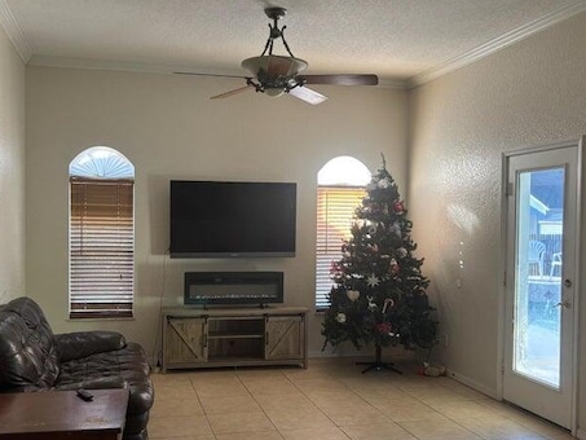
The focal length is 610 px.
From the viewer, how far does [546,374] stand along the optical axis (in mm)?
4703

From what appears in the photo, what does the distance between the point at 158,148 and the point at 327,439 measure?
137 inches

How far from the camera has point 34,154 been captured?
19.5 ft

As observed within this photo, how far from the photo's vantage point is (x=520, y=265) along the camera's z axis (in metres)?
5.01

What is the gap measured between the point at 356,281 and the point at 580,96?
8.76 feet

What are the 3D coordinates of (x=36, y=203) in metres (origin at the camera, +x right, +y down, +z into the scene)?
(-2.54, -0.16, 5.96)

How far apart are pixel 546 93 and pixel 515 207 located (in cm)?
93

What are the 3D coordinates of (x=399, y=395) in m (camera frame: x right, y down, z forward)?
(0.94, 1.55, 5.40)

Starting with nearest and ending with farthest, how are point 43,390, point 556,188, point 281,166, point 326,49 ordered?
point 43,390
point 556,188
point 326,49
point 281,166

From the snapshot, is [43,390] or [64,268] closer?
[43,390]

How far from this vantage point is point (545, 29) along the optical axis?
4.75 metres

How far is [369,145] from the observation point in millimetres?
6902

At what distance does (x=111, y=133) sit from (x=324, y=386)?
10.7 ft

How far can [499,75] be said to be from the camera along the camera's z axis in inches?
209

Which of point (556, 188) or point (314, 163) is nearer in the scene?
point (556, 188)

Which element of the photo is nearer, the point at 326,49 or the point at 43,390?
the point at 43,390

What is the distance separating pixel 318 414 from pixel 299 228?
2.40 metres

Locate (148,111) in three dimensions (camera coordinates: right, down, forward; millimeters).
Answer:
(-1490, -1108, 6258)

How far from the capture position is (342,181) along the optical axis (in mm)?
6930

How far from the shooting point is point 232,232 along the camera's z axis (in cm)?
633

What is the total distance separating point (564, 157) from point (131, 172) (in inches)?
158

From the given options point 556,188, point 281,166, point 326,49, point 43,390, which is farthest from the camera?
point 281,166

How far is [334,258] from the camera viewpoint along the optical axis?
687cm
